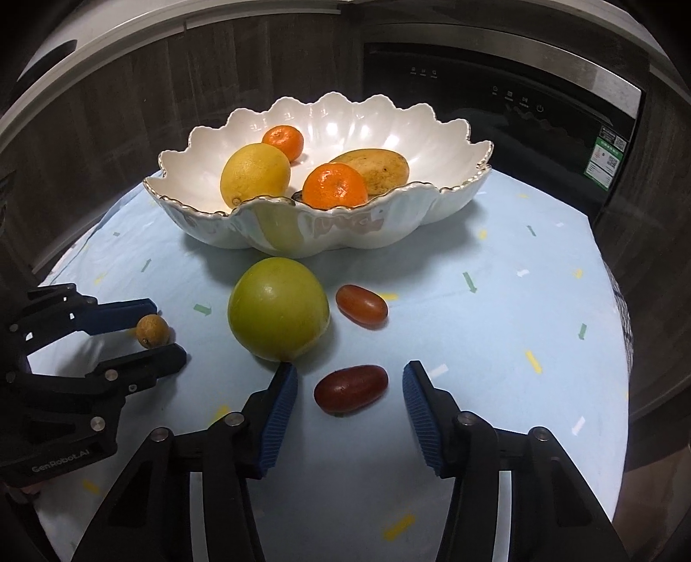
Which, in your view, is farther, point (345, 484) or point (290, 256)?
point (290, 256)

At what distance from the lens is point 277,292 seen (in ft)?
0.34

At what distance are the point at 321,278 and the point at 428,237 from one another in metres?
0.09

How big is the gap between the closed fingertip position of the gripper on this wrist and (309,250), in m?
0.07

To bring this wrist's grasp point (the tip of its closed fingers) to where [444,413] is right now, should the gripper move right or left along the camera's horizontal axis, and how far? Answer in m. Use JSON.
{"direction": "right", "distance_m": 0.031}

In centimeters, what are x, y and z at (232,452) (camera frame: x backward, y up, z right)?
(-6.0, -4.3, -3.3)

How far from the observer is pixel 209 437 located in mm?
64

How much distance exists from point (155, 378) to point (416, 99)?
0.60m

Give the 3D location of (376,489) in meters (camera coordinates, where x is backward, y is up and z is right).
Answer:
(-0.090, -0.081, 0.011)

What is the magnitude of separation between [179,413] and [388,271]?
0.15 metres

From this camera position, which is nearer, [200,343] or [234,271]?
[200,343]

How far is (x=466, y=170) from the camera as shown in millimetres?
169

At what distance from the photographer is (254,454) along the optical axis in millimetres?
64

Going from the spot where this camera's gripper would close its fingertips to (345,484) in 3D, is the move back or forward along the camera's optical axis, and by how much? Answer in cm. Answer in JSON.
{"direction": "back", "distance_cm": 3.7}

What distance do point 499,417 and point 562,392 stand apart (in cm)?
4.8

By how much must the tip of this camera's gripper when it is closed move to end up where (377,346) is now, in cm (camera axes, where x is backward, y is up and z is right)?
(-0.6, 1.1, 1.3)

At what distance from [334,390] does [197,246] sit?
16.5 centimetres

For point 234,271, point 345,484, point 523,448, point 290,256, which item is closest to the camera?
point 523,448

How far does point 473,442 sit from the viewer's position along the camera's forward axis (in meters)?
0.06

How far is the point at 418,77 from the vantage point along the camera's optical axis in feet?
1.25

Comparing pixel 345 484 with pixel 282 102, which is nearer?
pixel 345 484

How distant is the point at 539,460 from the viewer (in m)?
0.05

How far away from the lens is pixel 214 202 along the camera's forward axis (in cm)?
20.5

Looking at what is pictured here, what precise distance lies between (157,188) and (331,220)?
0.14 meters

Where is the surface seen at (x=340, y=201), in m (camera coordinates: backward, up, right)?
(-0.162, 0.061, -0.006)

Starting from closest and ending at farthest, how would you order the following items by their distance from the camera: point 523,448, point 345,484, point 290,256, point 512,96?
point 523,448
point 345,484
point 290,256
point 512,96

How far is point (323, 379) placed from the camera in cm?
11.3
